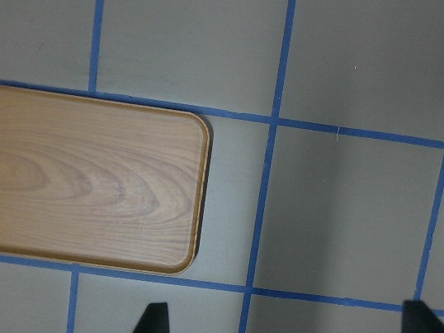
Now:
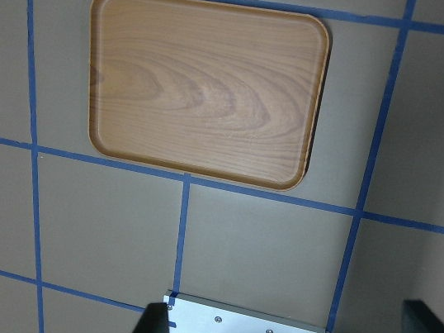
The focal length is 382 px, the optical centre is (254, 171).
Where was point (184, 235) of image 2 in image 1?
[73, 329]
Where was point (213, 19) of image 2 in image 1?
[100, 114]
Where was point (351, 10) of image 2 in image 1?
[227, 108]
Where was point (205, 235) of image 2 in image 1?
[96, 326]
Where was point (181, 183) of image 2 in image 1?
[69, 273]
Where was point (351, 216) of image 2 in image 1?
[242, 294]
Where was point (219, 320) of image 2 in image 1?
out of view
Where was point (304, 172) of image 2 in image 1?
[195, 254]
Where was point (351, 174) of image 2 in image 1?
[238, 253]
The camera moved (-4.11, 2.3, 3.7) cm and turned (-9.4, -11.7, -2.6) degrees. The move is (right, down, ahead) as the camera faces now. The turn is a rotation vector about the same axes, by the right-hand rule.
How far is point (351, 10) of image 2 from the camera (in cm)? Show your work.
In image 1: (227, 108)
Lens distortion: small
With the camera's turn undone = (227, 108) rotated by (9.4, 11.7, 2.6) degrees = (311, 41)
Shift in x = 311 - 351 = -40 px
Pixels from centre = 311 - 254 = 57 px
Depth = (focal length * move right - pixels from centre * move ahead) / shift = (382 * (-4.11) - 57 * 3.7) / (-40) = (-1570.02 - 210.9) / (-40) = -1780.92 / (-40) = 44.5 cm
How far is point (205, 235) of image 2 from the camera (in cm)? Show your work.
In image 1: (96, 326)
Lens distortion: small
With the camera's turn undone = (96, 326) rotated by (9.4, 11.7, 2.6) degrees = (182, 245)
Shift in x = 182 - 205 = -23 px
Pixels from centre = 182 - 254 = -72 px
Depth = (focal length * move right - pixels from centre * move ahead) / shift = (382 * (-4.11) - (-72) * 3.7) / (-23) = (-1570.02 - (-266.4)) / (-23) = -1303.62 / (-23) = 56.7 cm
